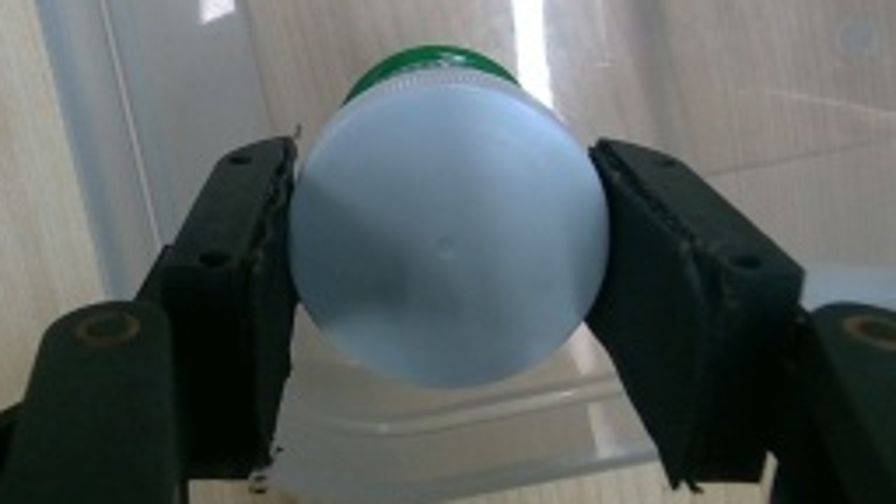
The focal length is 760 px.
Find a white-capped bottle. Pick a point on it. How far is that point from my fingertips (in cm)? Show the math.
Where the fingertips would meet: pixel (436, 194), depth: about 11.2 cm
White-capped bottle: pixel (442, 246), depth: about 8.9 cm
Forward = object depth - fingertip depth = 8.9 - 11.2 = -2.3 cm
Right of the fingertips: about -0.1 cm
Down from the fingertips: about 0.5 cm
Straight-line distance = sqrt(forward^2 + right^2 + down^2) = sqrt((-2.3)^2 + (-0.1)^2 + 0.5^2) = 2.4 cm
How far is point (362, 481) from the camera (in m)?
0.20
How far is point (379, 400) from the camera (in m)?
0.20
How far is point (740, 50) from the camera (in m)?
0.19
